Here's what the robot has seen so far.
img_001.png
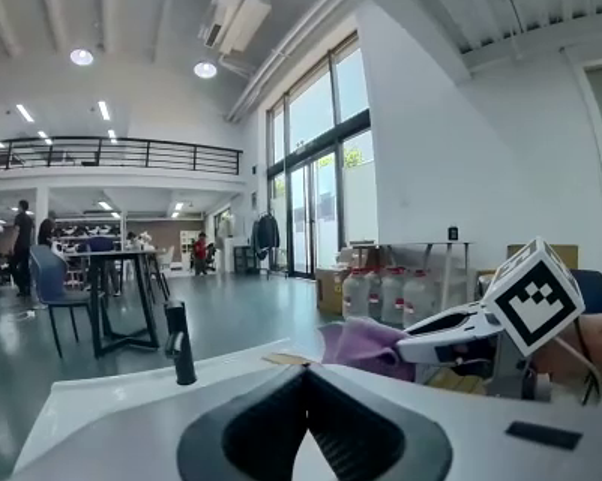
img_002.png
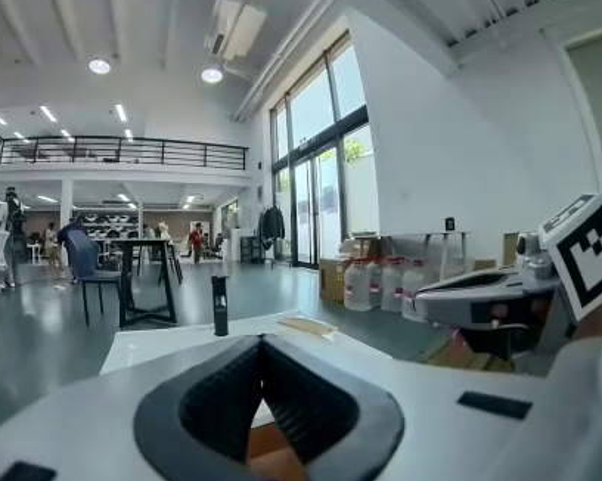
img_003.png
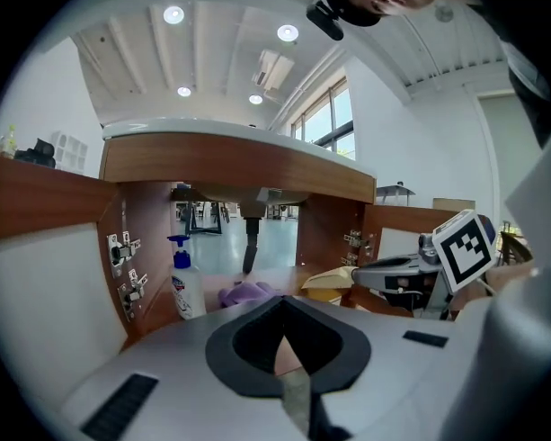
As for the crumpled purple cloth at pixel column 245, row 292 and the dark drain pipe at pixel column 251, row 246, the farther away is the dark drain pipe.
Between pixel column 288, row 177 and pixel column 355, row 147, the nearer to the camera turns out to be pixel column 288, row 177.
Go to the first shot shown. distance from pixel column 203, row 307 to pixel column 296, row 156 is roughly 3.38 meters
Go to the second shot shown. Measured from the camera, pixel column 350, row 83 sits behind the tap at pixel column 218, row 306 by 2.85 meters.
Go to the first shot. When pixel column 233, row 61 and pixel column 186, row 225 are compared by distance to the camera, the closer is pixel column 233, row 61.
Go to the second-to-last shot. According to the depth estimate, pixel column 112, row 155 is 4.57 meters from the camera.
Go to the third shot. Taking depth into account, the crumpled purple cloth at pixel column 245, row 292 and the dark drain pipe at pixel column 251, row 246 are 0.15 meters apart.
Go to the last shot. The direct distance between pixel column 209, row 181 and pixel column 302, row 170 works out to 0.15 meters.
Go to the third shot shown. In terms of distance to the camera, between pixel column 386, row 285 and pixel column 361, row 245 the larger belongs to pixel column 361, row 245.
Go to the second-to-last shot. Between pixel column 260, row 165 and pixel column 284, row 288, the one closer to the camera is pixel column 284, row 288.
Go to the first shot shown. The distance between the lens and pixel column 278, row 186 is 5.31 meters.
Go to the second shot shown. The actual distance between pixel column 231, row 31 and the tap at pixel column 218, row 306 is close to 5.46 meters.
